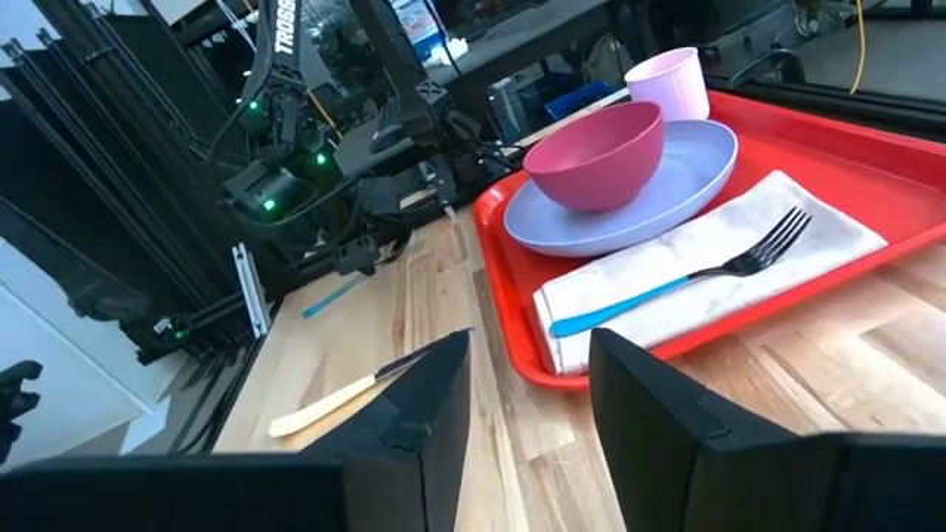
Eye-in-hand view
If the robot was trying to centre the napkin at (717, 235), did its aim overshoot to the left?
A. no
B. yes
B. yes
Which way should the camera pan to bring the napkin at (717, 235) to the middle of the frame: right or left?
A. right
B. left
A. right
